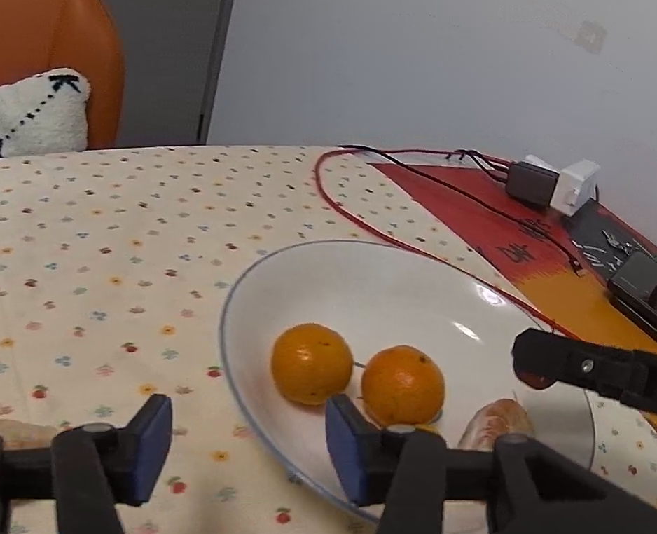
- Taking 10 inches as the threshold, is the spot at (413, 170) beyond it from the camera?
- yep
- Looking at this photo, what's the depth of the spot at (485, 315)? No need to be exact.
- 13 inches
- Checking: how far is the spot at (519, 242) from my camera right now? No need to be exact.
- 21 inches
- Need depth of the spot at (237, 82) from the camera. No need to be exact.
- 70 inches
